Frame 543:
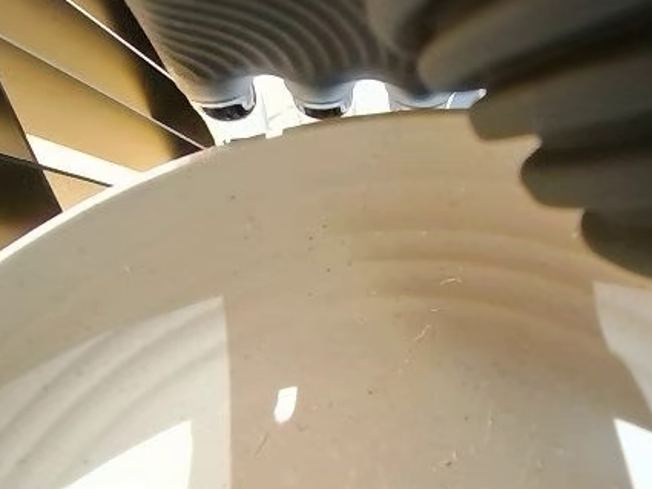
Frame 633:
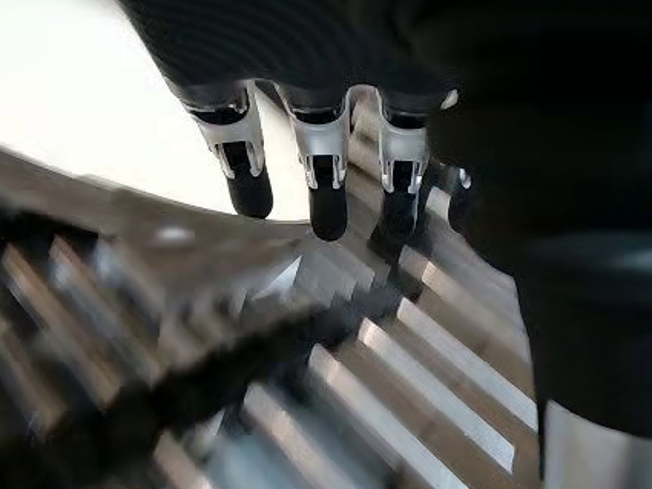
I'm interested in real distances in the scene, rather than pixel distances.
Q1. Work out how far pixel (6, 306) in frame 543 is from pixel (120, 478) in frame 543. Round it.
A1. 4 cm.

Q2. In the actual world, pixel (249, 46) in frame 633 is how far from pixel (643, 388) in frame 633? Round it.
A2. 7 cm.

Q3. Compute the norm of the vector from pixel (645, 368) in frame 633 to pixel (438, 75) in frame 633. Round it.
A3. 5 cm.

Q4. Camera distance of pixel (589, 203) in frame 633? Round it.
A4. 5 cm.

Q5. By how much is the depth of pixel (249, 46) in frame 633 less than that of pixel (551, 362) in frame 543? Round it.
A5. 3 cm.

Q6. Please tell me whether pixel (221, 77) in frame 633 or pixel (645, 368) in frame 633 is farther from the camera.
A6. Pixel (221, 77) in frame 633.

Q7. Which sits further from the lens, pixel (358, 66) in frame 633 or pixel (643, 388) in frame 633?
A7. Pixel (358, 66) in frame 633.

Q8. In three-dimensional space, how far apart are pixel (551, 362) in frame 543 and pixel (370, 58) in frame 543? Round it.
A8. 8 cm.

